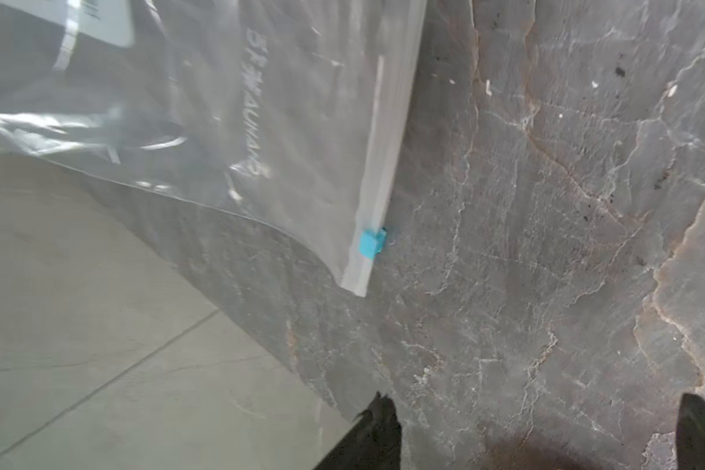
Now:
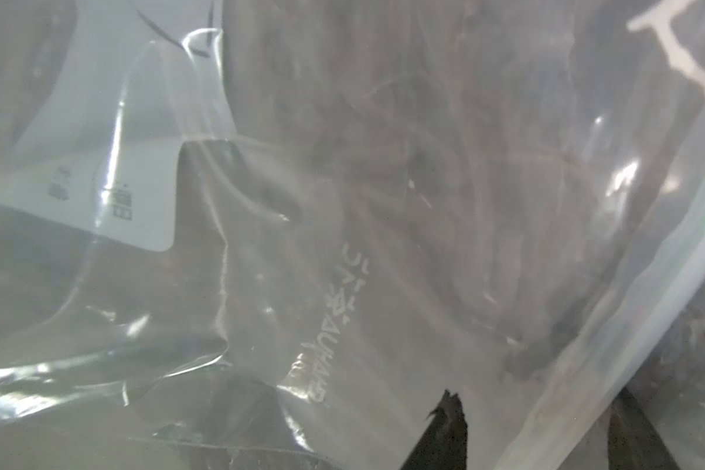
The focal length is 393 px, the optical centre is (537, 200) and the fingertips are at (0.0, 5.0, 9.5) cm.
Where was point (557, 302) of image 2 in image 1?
[365, 26]
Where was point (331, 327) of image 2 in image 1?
[252, 103]
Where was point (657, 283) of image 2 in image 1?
out of view
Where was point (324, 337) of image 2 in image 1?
[249, 112]
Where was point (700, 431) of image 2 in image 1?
[436, 97]
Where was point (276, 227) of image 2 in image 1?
[199, 20]
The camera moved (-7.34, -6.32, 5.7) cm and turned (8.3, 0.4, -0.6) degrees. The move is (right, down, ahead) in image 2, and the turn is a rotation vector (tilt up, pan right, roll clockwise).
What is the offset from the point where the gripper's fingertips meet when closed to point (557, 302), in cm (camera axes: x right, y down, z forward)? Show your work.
In image 1: (365, 26)
Lens distortion: small, but non-square pixels can throw off triangulation
Depth ≈ 9.2 cm
Right of the camera ≈ 0.5 cm
Down from the camera ≈ 2.2 cm
From the fingertips = (right, down, depth) - fingertips = (0.5, 2.2, 9.2) - (0.0, 5.0, 9.5) = (0.5, -2.8, -0.3) cm
Between the fingers? no
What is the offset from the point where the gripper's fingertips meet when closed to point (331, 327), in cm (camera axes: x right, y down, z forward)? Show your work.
In image 1: (252, 103)
Lens distortion: small, but non-square pixels can throw off triangulation
Depth ≈ 13.5 cm
Right of the camera ≈ -7.1 cm
Down from the camera ≈ 4.1 cm
From the fingertips = (right, down, depth) - fingertips = (-7.1, 4.1, 13.5) - (0.0, 5.0, 9.5) = (-7.1, -0.9, 4.0) cm
Between the fingers? no
